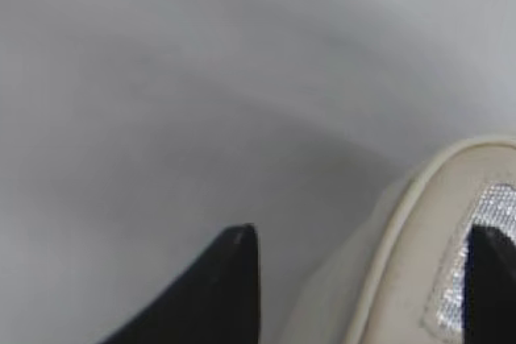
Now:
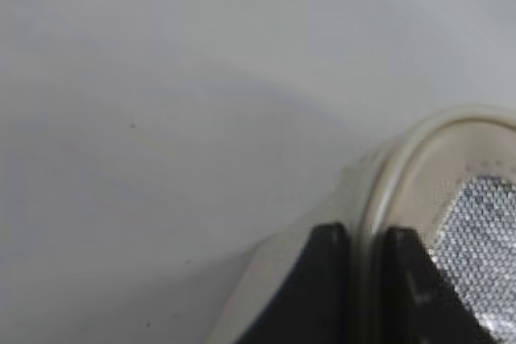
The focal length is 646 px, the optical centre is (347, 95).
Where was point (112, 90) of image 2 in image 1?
[193, 141]
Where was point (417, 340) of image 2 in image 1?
on the gripper
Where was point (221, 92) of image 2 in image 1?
[279, 143]
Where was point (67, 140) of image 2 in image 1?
[158, 180]
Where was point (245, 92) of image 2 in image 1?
[298, 143]
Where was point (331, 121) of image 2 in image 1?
[368, 168]
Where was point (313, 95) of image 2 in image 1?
[354, 146]
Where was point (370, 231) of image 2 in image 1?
moved
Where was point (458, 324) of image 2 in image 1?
on the gripper
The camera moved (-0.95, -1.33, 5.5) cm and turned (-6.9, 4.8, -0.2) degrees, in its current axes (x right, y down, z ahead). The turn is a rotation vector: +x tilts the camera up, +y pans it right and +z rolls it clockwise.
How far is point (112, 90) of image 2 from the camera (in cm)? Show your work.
Same point in image 1: (193, 141)
Lens distortion: small
With the camera's turn undone = (193, 141) rotated by (6.9, -4.8, 0.2) degrees = (135, 63)
Shift in y = 63 - 90 = -27 px
Pixels from centre = 63 - 95 = -32 px
Depth = (focal length * move down - pixels from centre * move ahead) / shift = (646 * (-1.33) - (-32) * 5.5) / (-27) = (-859.18 - (-176)) / (-27) = -683.18 / (-27) = 25.3 cm
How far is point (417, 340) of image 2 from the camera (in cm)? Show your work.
Same point in image 1: it moves with the camera, so can't triangulate
Estimated depth ~ 8.0 cm
